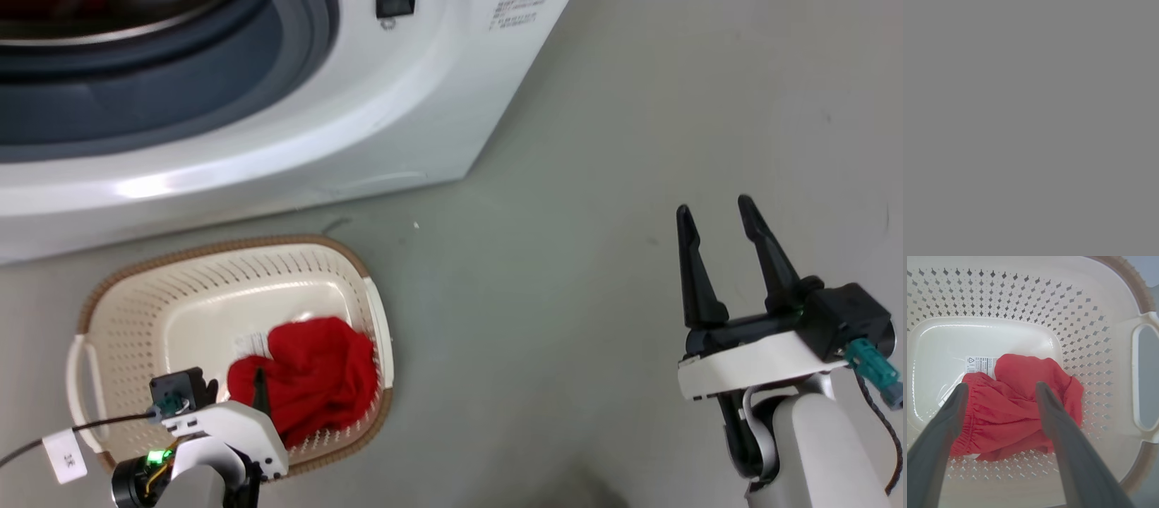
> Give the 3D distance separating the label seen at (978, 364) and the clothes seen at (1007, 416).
The actual distance between the label seen at (978, 364) and the clothes seen at (1007, 416) is close to 11.4 cm.
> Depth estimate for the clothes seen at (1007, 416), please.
In camera coordinates, the clothes seen at (1007, 416) has a depth of 19.8 cm.
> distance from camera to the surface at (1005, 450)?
The surface at (1005, 450) sits 20.8 cm from the camera.
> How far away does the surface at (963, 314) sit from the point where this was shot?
From the viewpoint of this photo, the surface at (963, 314) is 24.9 cm away.
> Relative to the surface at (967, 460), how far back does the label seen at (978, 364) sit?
Taking the surface at (967, 460) as the reference, the label seen at (978, 364) is farther away by 6.9 cm.
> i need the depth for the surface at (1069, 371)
The estimated depth of the surface at (1069, 371) from the camera is 27.0 cm.
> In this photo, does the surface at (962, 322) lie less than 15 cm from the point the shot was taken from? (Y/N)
N
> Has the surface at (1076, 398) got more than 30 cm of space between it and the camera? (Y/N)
N
